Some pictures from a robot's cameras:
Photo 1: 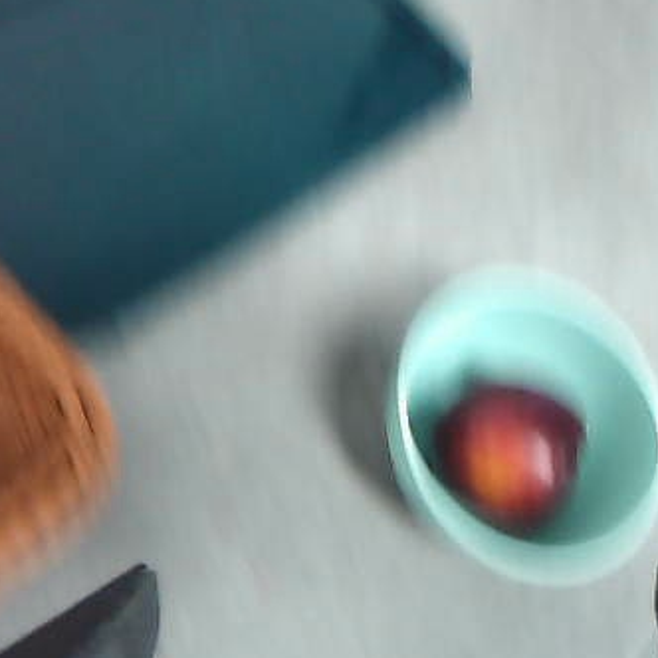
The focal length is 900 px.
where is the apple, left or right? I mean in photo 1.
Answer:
right
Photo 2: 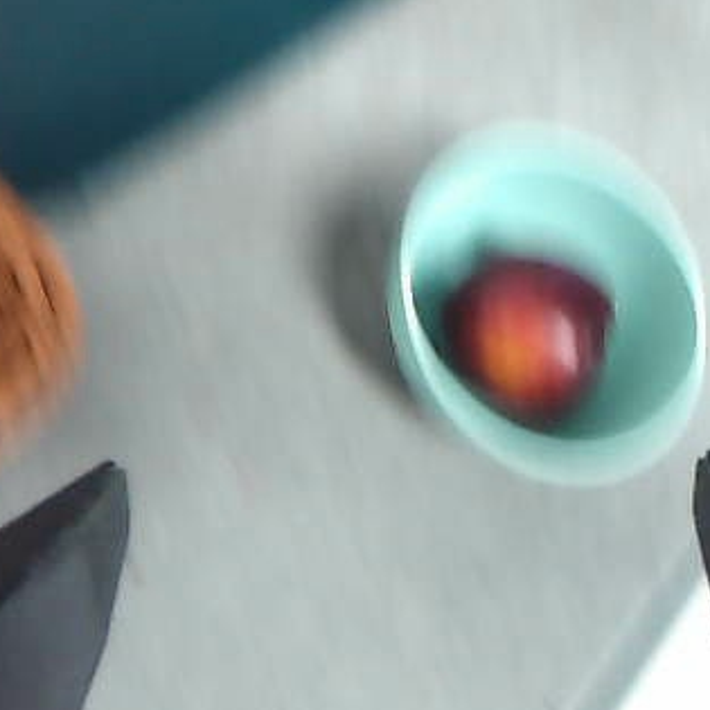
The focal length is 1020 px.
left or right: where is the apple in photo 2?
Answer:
right
